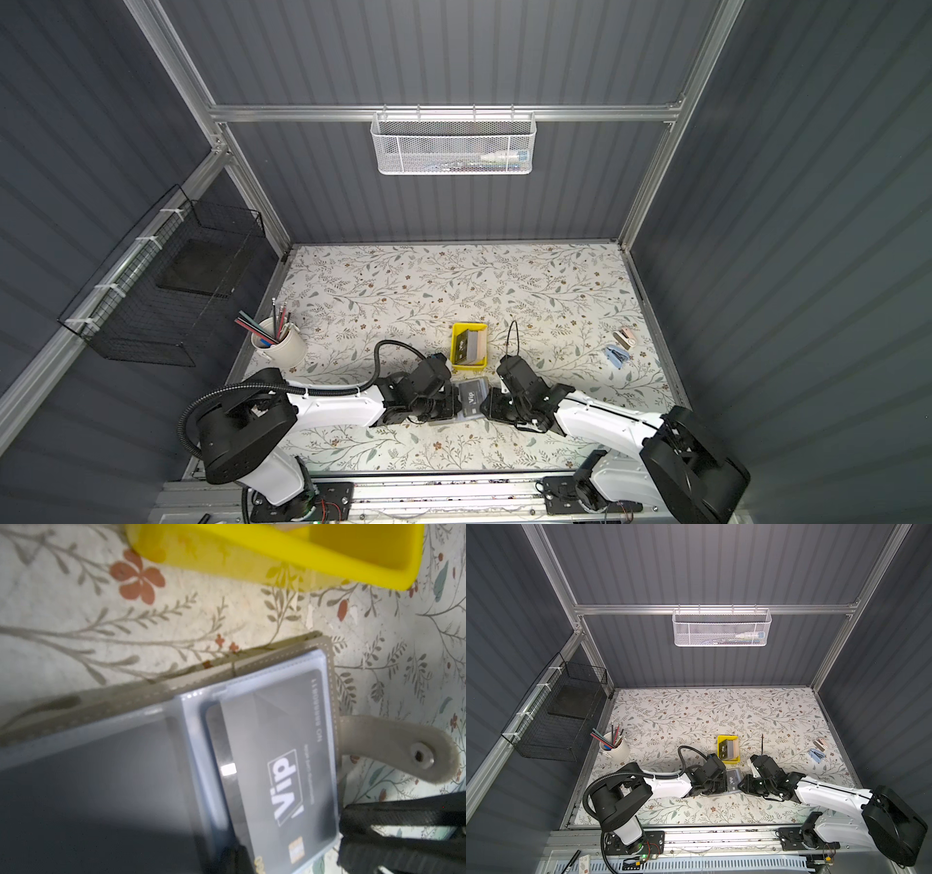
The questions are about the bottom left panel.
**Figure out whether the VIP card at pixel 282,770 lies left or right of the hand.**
right

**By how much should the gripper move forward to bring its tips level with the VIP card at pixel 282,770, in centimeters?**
1.9

